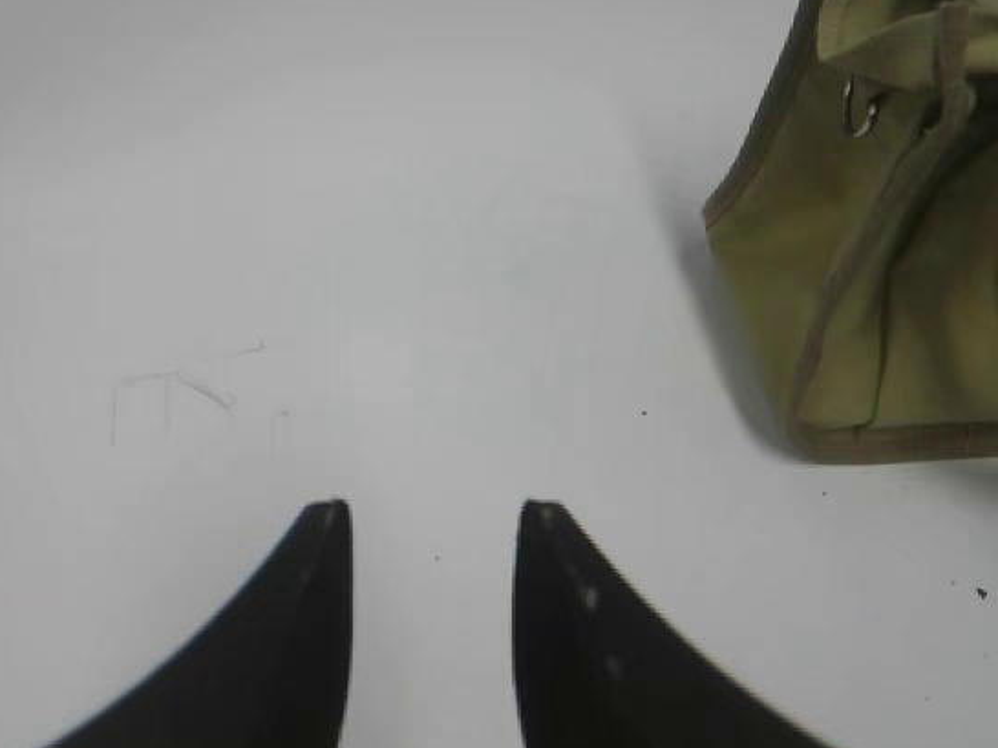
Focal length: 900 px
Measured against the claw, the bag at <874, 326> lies right.
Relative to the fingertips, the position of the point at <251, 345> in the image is higher.
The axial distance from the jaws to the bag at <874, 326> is 0.230 metres.
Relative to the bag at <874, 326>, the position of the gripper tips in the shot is lower.
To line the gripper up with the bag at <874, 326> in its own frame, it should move 0.175 metres right and 0.049 metres down.
